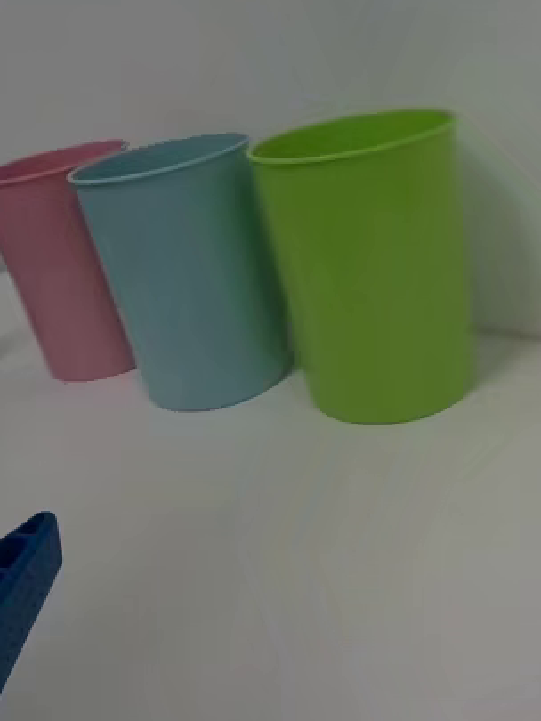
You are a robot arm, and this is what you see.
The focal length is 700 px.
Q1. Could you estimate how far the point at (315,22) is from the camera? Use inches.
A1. ~22.8 inches

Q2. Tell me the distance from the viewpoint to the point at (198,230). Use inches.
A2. ~21.9 inches

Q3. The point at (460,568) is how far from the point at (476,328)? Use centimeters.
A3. ~29.9 centimeters

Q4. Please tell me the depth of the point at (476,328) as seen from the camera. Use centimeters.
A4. ~65.3 centimeters

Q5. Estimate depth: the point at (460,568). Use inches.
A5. ~16.1 inches

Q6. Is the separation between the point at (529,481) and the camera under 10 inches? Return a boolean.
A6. false

